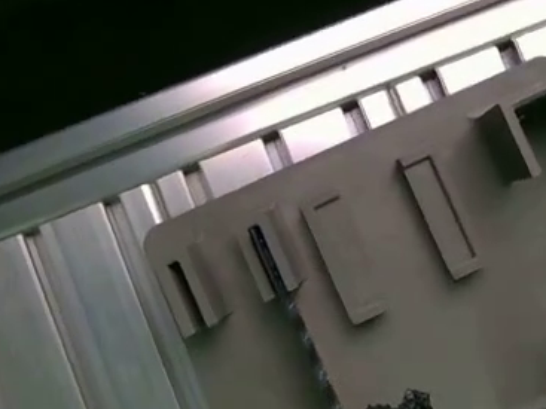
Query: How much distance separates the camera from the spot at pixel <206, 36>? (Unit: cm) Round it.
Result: ~109 cm
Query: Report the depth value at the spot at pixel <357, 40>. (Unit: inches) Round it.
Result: ~11 in
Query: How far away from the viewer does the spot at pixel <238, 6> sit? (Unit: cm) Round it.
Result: ~108 cm
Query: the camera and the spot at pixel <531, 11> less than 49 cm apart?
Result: yes
